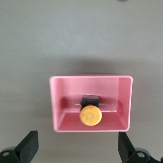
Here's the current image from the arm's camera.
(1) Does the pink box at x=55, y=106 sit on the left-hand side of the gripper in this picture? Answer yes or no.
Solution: Yes
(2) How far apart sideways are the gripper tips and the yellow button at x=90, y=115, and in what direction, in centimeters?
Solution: 1.5 centimeters right
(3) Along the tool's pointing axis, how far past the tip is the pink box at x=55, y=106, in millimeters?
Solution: 95 millimeters
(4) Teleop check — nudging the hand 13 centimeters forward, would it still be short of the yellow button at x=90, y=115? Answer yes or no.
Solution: No
